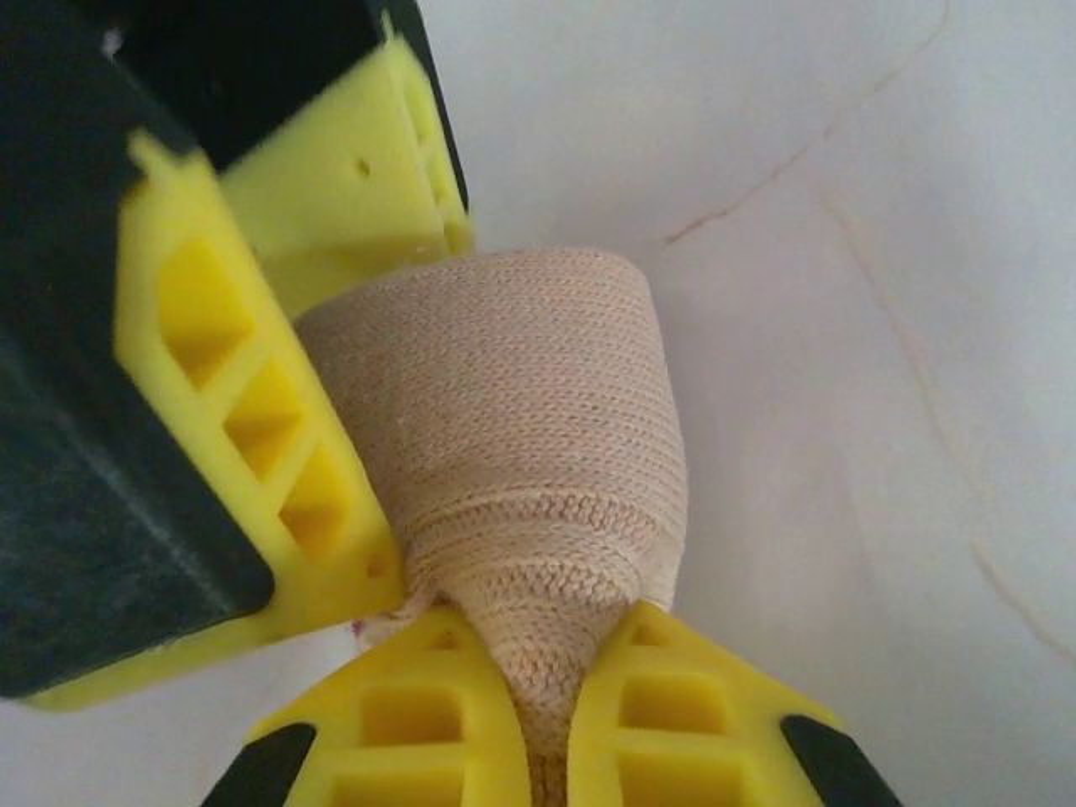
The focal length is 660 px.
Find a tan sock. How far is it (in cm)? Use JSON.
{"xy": [498, 382], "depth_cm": 8.8}
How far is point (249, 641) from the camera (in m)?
0.056
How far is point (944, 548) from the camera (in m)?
0.100
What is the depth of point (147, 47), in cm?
10.0
